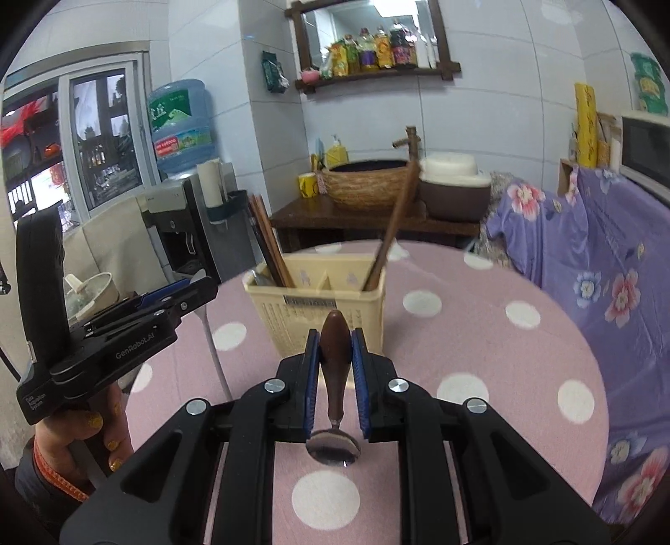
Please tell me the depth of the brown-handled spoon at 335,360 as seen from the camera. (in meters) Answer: The depth is 0.113m.
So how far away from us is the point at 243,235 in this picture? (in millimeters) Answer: About 1131mm.
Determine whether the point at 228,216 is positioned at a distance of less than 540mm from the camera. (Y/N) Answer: N
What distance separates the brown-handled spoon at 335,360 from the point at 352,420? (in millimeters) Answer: About 206mm.
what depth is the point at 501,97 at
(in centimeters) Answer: Maybe 75.8cm.
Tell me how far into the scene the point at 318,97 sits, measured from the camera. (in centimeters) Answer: 107.0cm, roughly.
